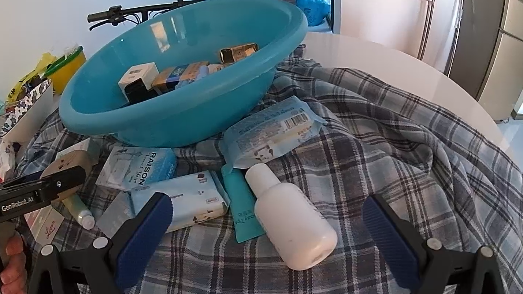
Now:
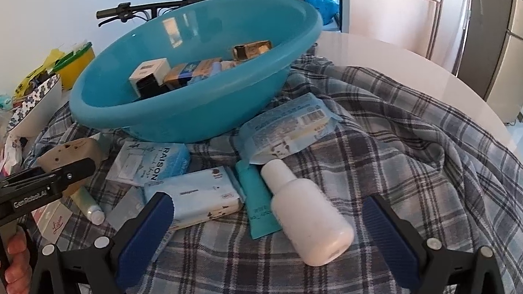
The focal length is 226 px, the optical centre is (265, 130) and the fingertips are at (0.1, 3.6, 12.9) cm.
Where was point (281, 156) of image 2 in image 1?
[265, 160]
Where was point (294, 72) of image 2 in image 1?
[280, 75]
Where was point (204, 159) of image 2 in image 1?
[190, 163]
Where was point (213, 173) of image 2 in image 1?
[198, 177]
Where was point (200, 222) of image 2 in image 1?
[186, 226]
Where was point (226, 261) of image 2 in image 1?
[212, 265]
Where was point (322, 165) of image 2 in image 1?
[307, 168]
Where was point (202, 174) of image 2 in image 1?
[187, 178]
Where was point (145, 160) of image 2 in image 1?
[133, 165]
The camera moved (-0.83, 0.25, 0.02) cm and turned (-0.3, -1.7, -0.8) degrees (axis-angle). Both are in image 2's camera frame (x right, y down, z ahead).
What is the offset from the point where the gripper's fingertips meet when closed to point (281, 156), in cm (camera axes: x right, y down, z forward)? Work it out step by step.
Match in image 1: (265, 160)
Lens distortion: small
With the camera's turn undone = (265, 160) rotated by (0.3, 1.7, 0.8) degrees = (271, 159)
Shift in x = 271 − 281 = -10 px
Pixels from centre = 271 − 265 = 6 px
Depth = (focal length × move right − pixels from centre × move ahead) / shift = (226 × (-0.83) − 6 × 0.02) / (-10) = (-187.58 − 0.12) / (-10) = -187.7 / (-10) = 18.8 cm
Right of the camera = (x − centre x) × depth / focal length = (281 − 265) × 18.8 / 226 = 1.3 cm
Down from the camera = (y − centre y) × depth / focal length = (156 − 130) × 18.8 / 226 = 2.2 cm
Offset = (right, down, depth) − fingertips = (1.3, 2.2, 18.8) − (0.1, 3.6, 12.9) = (1.2, -1.4, 5.9) cm
Between the fingers? no
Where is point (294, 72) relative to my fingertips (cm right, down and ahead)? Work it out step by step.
Match in image 1: (280, 75)
Lens distortion: small
With the camera's turn undone = (280, 75) rotated by (0.3, 1.7, 0.8) degrees = (288, 74)
Shift in x = 288 − 294 = -6 px, too small to triangulate
Depth by eye ≈ 30.6 cm
Right of the camera ≈ 4.0 cm
Down from the camera ≈ -8.0 cm
Offset = (right, down, depth) − fingertips = (4.0, -8.0, 30.6) − (0.1, 3.6, 12.9) = (3.9, -11.6, 17.7) cm
Between the fingers? no
